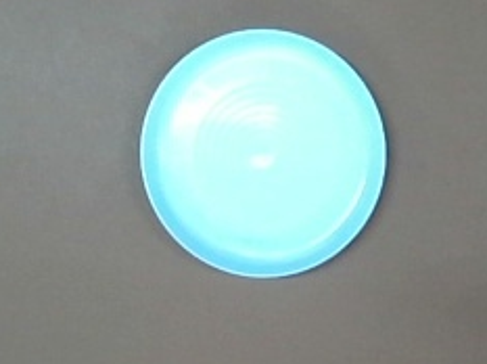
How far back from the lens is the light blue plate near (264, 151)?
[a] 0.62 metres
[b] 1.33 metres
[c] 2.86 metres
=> [a] 0.62 metres
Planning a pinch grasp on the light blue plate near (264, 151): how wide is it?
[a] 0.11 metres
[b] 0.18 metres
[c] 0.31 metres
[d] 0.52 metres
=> [b] 0.18 metres
